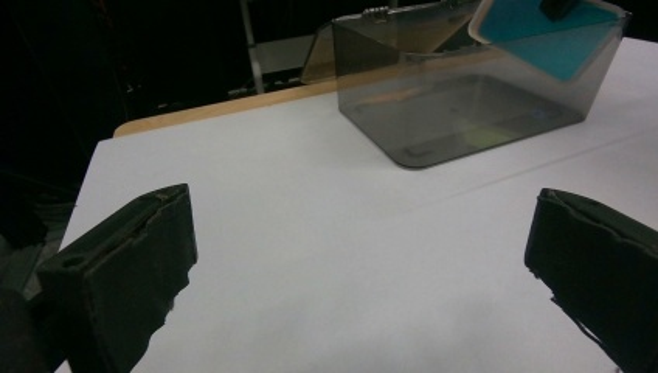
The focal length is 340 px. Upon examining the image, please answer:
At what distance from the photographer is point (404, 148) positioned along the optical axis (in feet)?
0.94

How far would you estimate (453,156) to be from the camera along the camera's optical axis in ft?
0.98

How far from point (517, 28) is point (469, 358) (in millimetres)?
343

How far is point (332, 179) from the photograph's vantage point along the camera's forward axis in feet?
0.96

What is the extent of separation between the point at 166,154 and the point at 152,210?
0.31 metres

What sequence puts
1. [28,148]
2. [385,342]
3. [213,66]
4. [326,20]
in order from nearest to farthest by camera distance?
[385,342] → [28,148] → [213,66] → [326,20]

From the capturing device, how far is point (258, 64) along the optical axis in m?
1.69

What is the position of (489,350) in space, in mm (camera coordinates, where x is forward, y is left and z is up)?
(168, -80, -82)

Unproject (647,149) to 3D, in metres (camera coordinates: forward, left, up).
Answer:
(0.298, -0.284, 0.033)

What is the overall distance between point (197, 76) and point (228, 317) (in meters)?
1.67

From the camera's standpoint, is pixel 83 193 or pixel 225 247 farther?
pixel 83 193

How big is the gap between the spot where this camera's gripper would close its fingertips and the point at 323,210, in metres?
0.15

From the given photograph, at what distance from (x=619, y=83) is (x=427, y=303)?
42.9cm

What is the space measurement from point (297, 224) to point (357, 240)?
48mm

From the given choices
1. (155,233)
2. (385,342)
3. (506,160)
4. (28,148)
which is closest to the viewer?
(155,233)

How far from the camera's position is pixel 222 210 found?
271mm

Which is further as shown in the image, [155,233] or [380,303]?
[380,303]

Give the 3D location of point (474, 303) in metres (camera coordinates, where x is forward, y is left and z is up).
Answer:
(0.189, -0.082, -0.066)

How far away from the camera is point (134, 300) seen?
64 mm

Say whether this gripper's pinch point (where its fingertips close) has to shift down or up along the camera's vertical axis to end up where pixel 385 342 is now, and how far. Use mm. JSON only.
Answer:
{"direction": "down", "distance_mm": 73}

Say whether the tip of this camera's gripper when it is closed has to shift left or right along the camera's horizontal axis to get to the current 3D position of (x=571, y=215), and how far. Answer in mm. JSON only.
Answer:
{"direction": "right", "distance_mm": 43}

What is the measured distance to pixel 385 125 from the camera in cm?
29.9

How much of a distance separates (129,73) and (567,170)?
1909 millimetres

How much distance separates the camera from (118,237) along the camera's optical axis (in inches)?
2.48

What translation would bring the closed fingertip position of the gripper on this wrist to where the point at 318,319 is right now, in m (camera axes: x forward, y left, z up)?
(0.074, 0.015, -0.066)

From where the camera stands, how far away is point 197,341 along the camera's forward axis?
182 millimetres

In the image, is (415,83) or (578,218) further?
(415,83)
